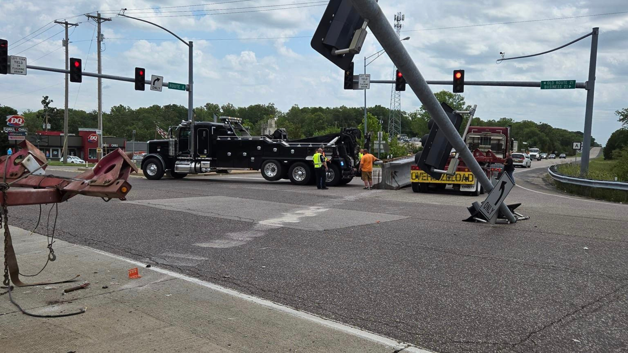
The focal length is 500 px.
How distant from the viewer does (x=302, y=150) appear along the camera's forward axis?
69.9 ft

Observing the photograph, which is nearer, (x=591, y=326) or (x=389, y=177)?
(x=591, y=326)

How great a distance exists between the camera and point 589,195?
19.2 meters

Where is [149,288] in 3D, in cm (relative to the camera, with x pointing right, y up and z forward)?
(-184, -126, 561)

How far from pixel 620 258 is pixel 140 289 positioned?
22.1ft

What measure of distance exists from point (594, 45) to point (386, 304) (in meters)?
22.4

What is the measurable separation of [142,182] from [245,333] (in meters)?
18.8

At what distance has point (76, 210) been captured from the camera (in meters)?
12.0

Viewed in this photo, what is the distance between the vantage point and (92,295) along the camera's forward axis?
529cm

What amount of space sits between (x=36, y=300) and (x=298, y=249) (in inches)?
149

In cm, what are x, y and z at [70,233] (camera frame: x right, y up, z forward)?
(-438, -103, 902)

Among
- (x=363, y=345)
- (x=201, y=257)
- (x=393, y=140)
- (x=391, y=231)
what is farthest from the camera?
(x=393, y=140)

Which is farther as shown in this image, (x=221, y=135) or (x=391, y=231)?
(x=221, y=135)

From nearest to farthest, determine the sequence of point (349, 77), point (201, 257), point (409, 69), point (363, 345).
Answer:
1. point (363, 345)
2. point (409, 69)
3. point (201, 257)
4. point (349, 77)

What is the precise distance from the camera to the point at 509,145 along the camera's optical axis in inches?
939

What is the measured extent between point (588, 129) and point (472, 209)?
16.2m

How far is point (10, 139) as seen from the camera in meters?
22.2

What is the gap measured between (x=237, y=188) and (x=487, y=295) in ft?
46.9

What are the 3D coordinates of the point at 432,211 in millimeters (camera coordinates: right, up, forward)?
(3006, -900, 12727)

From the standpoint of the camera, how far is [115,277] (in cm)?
602

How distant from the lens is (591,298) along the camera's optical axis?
17.8 feet

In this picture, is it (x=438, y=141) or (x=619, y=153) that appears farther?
(x=619, y=153)

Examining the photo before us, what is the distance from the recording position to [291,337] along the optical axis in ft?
13.9
